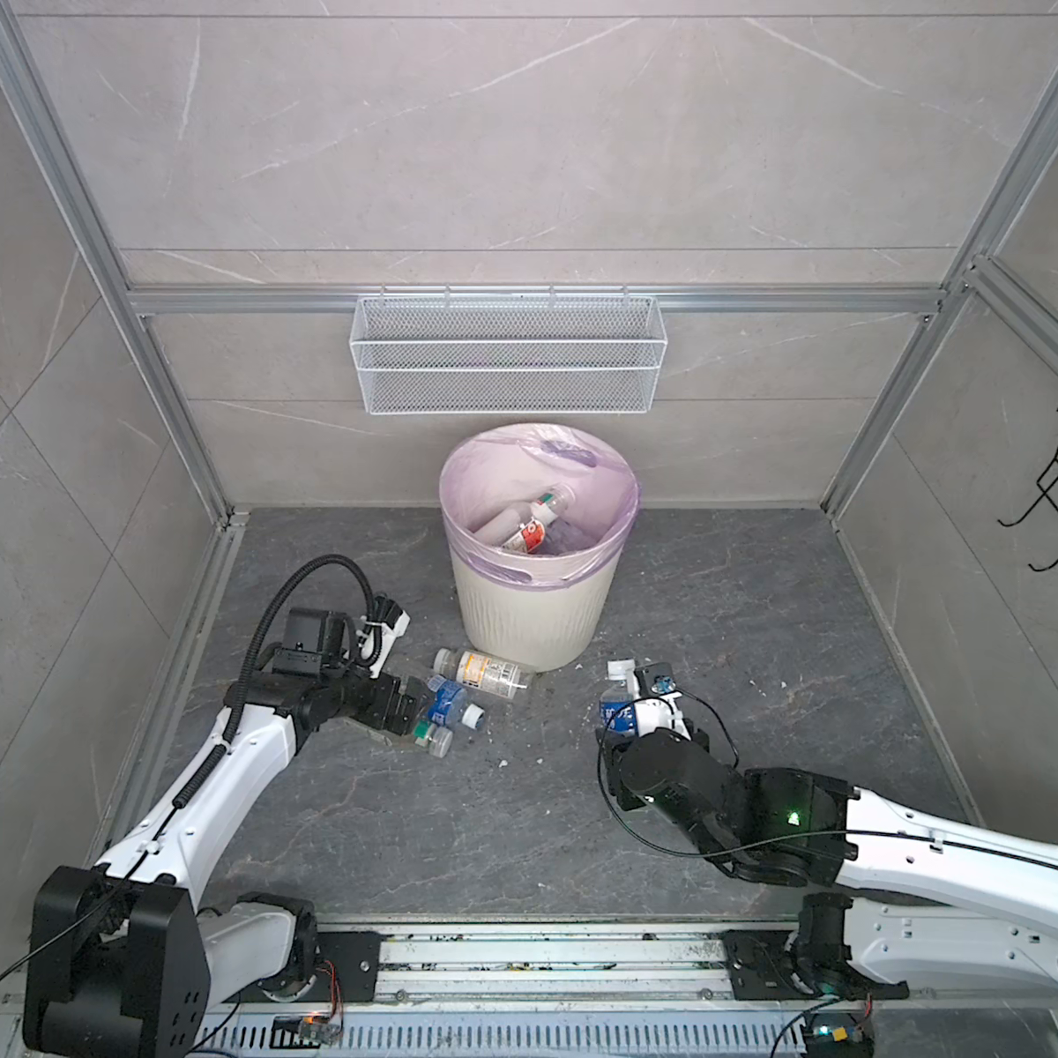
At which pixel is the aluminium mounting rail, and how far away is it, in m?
(646, 964), 0.765 m
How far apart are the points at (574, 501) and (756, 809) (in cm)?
54.8
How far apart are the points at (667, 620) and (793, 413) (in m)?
0.424
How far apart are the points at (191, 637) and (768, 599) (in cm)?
97.9
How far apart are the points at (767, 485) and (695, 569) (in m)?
0.251
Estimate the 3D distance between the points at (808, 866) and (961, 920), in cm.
20.1
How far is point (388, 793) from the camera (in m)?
0.886
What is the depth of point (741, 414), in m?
1.113
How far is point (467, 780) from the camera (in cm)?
89.6
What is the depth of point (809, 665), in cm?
101.7
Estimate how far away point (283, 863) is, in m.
0.832
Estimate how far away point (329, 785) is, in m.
0.895
